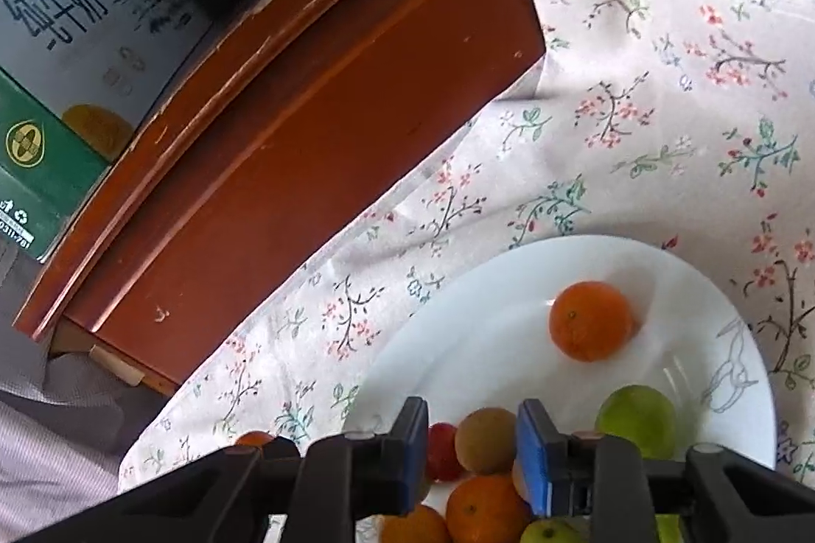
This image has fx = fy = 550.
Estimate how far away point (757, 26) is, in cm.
17.3
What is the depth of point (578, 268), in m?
0.243
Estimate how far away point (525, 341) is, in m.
0.249
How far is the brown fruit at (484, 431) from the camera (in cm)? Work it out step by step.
True size ≈ 2.7 cm
Endpoints: (484, 407), (484, 474)
Size in the image = 474 - 407 = 67 px
Distance = focal length * true size / size in the image = 550 * 2.7 / 67 = 22.2 cm
